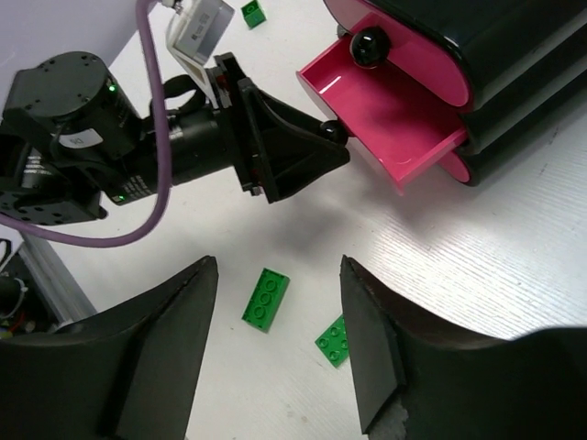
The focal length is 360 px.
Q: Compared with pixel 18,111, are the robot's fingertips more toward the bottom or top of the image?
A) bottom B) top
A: A)
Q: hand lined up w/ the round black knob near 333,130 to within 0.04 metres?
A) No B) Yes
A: A)
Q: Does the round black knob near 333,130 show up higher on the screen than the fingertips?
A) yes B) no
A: A)
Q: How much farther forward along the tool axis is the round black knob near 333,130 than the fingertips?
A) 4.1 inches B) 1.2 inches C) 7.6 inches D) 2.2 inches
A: C)
